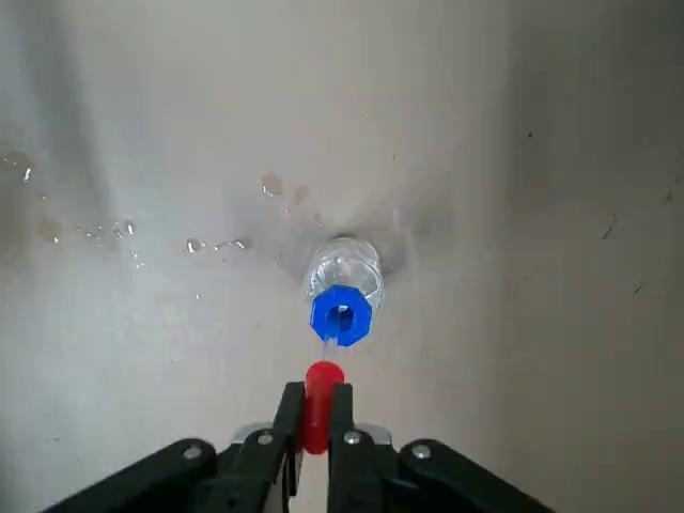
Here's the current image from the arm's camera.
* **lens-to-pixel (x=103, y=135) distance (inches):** 13
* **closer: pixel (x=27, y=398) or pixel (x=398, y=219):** pixel (x=398, y=219)
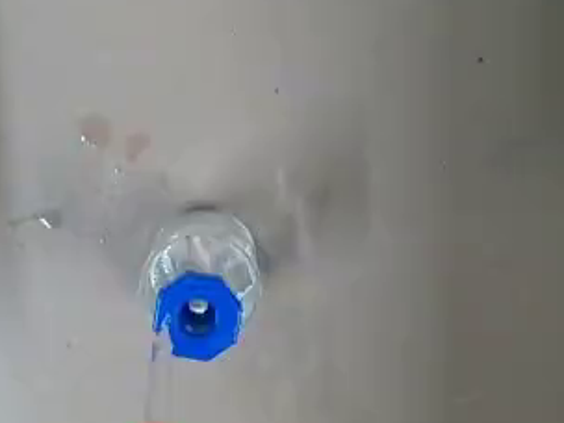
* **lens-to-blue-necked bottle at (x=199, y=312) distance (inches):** 12
